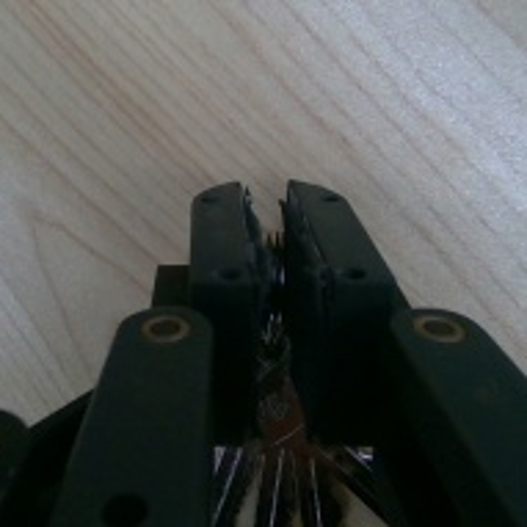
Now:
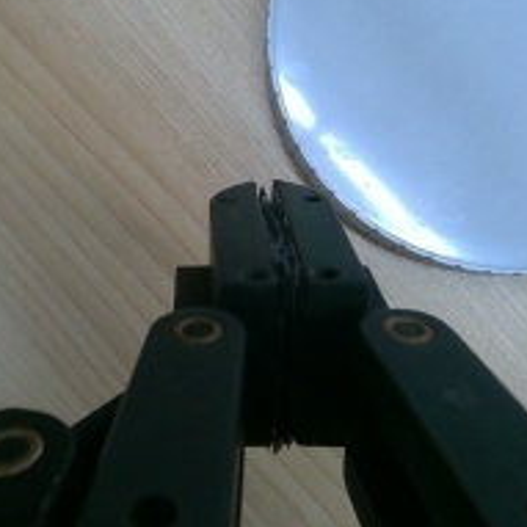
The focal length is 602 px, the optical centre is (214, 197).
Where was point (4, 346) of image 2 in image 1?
[143, 3]
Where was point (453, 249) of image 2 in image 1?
out of view
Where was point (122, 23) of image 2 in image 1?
out of view
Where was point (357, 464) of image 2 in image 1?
on the gripper
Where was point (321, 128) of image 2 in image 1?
out of view
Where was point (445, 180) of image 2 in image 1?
out of view
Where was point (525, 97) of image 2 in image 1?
out of view
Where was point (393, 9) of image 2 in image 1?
out of view
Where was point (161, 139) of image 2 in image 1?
out of view
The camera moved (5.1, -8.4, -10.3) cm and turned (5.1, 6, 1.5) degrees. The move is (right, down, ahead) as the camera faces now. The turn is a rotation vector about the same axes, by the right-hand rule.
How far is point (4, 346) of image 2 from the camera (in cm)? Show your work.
In image 1: (143, 3)
Lens distortion: small
Without the rotation = (143, 3) rotated by (-5.1, -6, -1.5) degrees = (76, 60)
Shift in y = 60 - 346 = -286 px
Pixels from centre = 60 - 197 = -137 px
Depth = (focal length × move down - pixels from centre × move ahead) / shift = (602 × (-8.4) - (-137) × (-10.3)) / (-286) = (-5056.8 - 1411.1) / (-286) = -6467.9 / (-286) = 22.6 cm
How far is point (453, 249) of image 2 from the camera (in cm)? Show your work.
In image 1: out of view, so can't triangulate
Depth ≈ 20.5 cm
